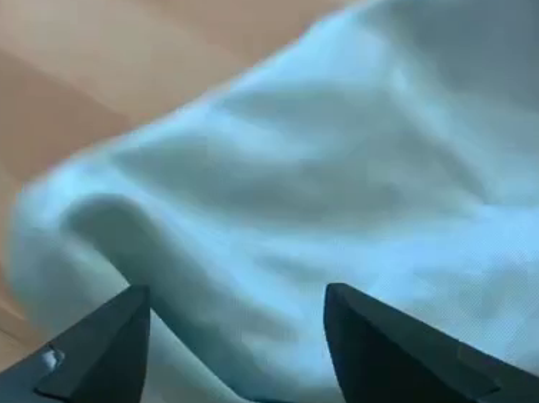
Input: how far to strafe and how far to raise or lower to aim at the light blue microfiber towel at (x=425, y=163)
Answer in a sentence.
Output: You point straight at the light blue microfiber towel at (x=425, y=163) after moving 2.5 inches to the right and 0.9 inches up.
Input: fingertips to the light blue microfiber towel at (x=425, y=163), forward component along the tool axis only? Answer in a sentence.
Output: The fingertips would come level with the light blue microfiber towel at (x=425, y=163) after a forward move of 2.3 inches.
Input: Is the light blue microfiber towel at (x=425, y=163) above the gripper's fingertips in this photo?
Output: Yes.
